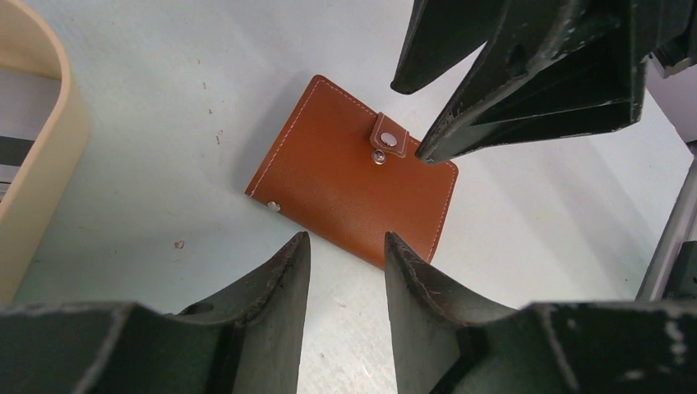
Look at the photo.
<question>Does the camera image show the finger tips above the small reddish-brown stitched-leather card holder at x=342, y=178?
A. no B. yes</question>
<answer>A</answer>
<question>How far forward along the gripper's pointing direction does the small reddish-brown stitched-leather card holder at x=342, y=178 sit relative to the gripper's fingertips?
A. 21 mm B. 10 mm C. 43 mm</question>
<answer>C</answer>
